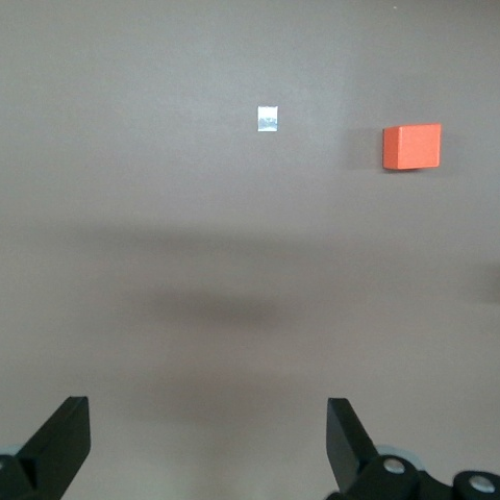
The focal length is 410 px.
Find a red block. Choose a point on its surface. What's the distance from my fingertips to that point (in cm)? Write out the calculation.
Where the fingertips would meet: pixel (209, 407), depth ≈ 16.4 cm
Red block: pixel (410, 145), depth ≈ 46.2 cm
Ahead = object depth − fingertip depth = 46.2 − 16.4 = 29.8 cm
Right of the fingertips ≈ 21.3 cm
Down from the fingertips ≈ -18.8 cm
Total distance = √(ahead² + right² + down²) = √(29.8² + 21.3² + (-18.8)²) = 41.2 cm
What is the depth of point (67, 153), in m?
0.50
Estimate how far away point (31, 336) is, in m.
0.56
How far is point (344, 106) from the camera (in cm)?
49.6
